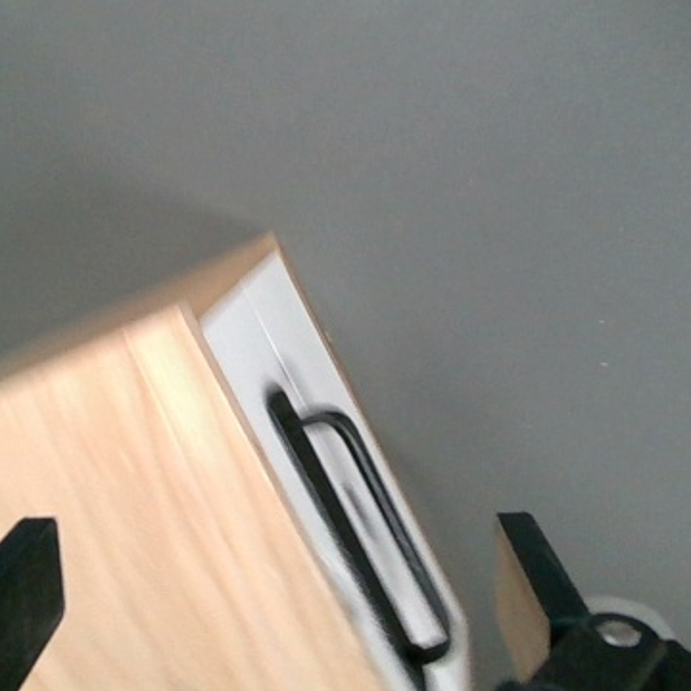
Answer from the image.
Along the tool axis, the black handle at column 417, row 657 sits beyond the tool tip by 9.9 inches.
Depth aside, aligning with the black handle at column 417, row 657 needs a move of 2.5 inches to the right and 7.0 inches down.
